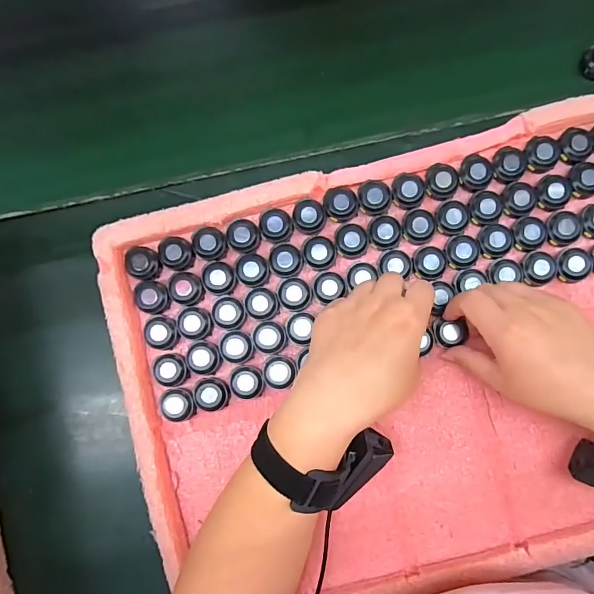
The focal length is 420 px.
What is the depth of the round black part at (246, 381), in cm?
36.6
